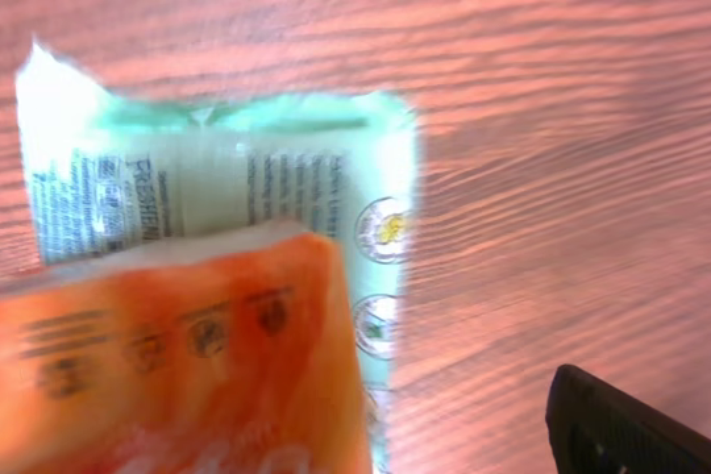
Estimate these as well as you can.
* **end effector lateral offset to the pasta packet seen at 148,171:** 2.7 inches left
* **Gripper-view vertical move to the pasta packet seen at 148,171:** Up
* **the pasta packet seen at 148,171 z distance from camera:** 6.9 inches
